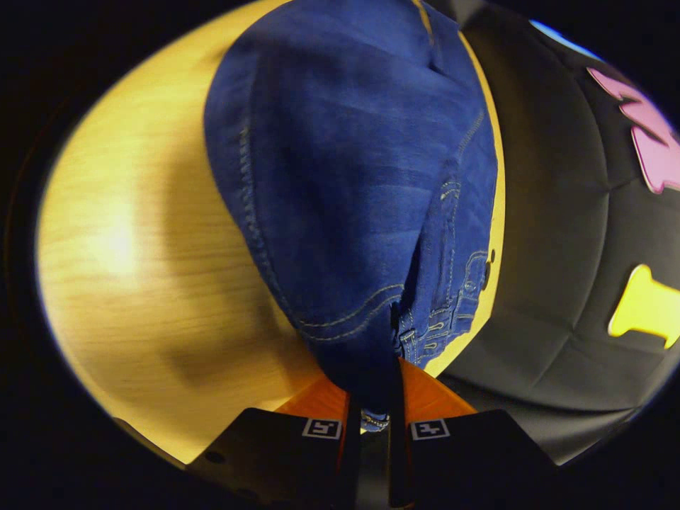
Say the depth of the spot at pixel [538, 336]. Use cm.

34.9 cm from the camera.

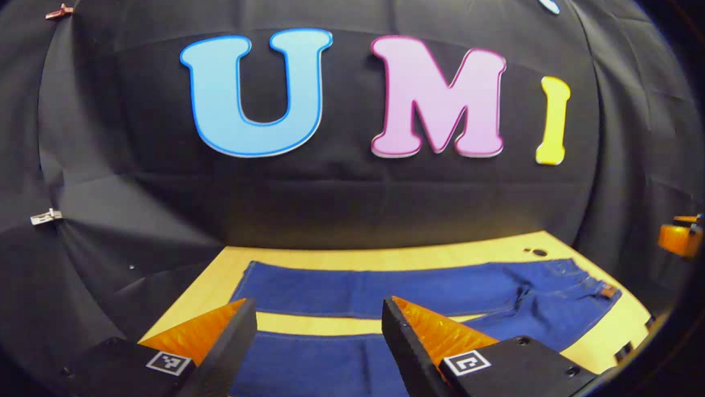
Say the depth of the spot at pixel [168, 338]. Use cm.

8.2 cm from the camera.

